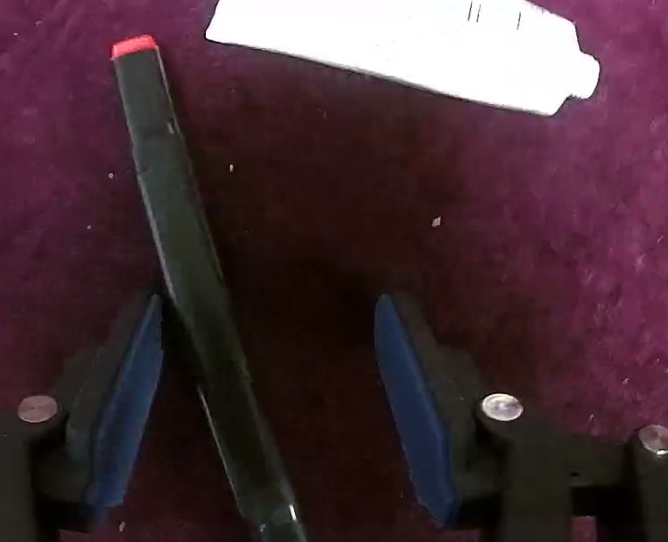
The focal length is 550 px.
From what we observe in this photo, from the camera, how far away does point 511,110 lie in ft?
0.48

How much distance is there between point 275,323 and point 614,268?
0.317 ft

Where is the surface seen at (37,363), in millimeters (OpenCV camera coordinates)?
(-76, 27, 129)

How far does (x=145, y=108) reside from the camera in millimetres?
130

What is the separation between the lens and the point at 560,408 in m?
0.14

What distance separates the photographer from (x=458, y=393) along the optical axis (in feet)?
0.30

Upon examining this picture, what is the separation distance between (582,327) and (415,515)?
67 millimetres

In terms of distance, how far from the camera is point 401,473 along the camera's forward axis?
0.14 m

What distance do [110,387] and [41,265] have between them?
0.07 metres

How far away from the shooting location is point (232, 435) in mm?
120

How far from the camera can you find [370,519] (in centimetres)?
13.3

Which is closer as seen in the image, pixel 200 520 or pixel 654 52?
pixel 200 520

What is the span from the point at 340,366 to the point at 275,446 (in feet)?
0.09

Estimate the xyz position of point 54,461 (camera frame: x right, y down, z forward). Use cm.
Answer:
(-3.9, 3.0, 7.0)

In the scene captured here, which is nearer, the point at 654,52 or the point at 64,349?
the point at 64,349

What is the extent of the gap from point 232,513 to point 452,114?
0.397 ft

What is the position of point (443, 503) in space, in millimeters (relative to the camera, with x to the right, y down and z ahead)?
(17, 35, 76)

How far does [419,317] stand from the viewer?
112 millimetres

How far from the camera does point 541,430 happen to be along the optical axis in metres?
0.08

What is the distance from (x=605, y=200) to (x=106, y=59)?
0.498 feet
